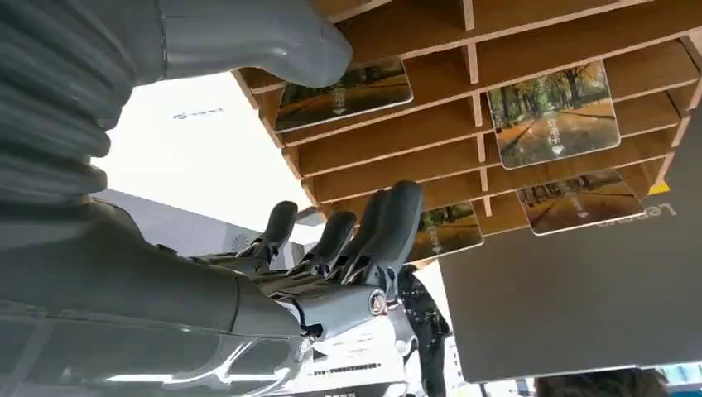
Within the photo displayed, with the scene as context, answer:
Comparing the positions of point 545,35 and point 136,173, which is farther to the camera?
point 136,173

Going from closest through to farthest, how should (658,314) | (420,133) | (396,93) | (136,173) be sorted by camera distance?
(396,93) → (420,133) → (658,314) → (136,173)

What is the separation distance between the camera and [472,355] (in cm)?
30.8

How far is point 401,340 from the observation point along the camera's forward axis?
189.9 centimetres

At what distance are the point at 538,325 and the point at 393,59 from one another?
0.862ft

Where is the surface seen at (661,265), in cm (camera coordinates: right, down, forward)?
(25.4, 5.3, 29.0)

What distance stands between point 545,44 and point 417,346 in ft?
6.419

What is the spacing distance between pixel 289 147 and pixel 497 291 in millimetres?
238

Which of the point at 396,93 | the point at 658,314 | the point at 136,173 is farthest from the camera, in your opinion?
the point at 136,173

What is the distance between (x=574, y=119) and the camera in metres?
0.172

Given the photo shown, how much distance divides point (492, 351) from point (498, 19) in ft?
0.863

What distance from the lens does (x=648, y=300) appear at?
0.281m

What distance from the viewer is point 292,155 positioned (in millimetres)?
204

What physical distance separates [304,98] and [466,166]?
4.09 inches

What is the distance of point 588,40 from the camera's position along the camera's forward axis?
15.9 centimetres

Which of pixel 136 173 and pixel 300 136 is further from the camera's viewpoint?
pixel 136 173

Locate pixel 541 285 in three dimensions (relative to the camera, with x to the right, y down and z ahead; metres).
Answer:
(0.168, 0.075, 0.314)

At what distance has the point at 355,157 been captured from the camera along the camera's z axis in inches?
7.96

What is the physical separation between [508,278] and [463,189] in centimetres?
14.9

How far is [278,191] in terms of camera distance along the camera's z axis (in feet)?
1.757

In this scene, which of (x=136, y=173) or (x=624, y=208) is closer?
(x=624, y=208)

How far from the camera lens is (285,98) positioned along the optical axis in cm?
15.4

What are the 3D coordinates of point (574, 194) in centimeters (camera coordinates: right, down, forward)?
(12.6, -0.4, 20.1)
